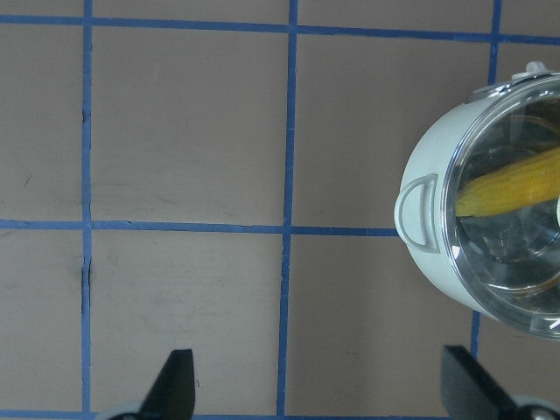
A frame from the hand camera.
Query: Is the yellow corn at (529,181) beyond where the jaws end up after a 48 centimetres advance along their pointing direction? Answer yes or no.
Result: no
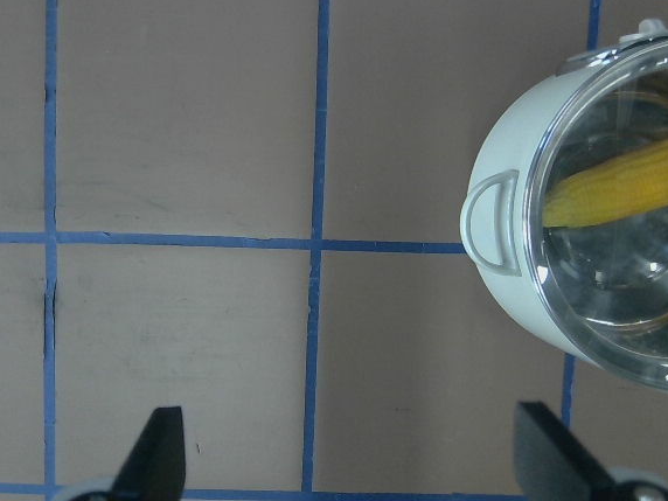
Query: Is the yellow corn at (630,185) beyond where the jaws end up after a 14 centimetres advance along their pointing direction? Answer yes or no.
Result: yes
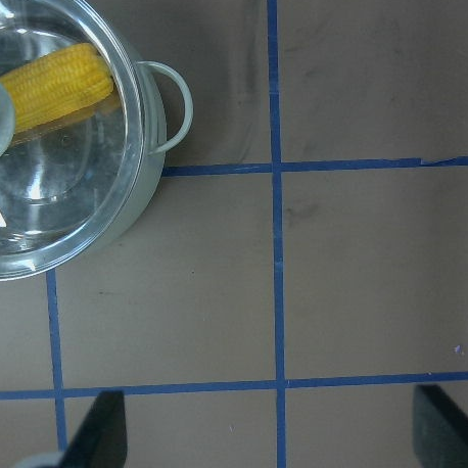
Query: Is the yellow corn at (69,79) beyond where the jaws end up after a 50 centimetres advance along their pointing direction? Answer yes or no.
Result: no
